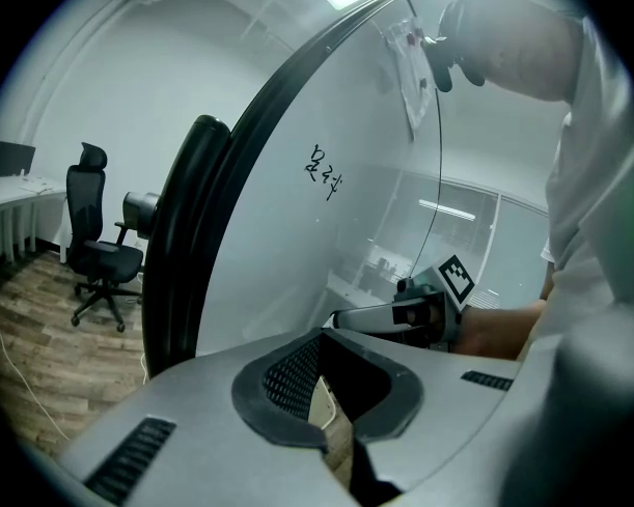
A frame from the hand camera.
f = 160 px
| 3D dist the surface at x=384, y=188 to the surface at x=457, y=289 | 174 mm |
| the surface at x=432, y=292 distance from lens | 153 mm |
| depth at the surface at x=384, y=188 | 220 mm |
| measured depth of the surface at x=225, y=141 | 63 mm |
| the surface at x=341, y=339 depth value | 91 mm |
| the surface at x=224, y=276 depth (from camera) | 99 mm |
| greater camera distance (the surface at x=247, y=297, the surface at x=457, y=289) | the surface at x=457, y=289 |
| d(the surface at x=341, y=339, the surface at x=247, y=297) | 80 mm |
